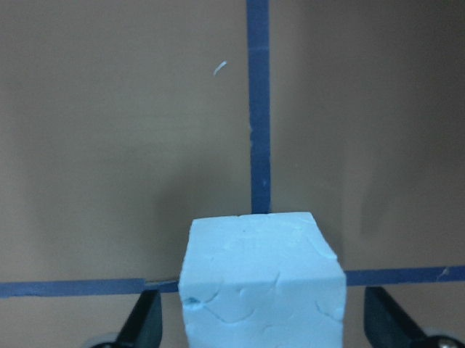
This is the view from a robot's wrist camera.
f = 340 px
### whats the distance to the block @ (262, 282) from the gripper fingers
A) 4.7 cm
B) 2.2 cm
A

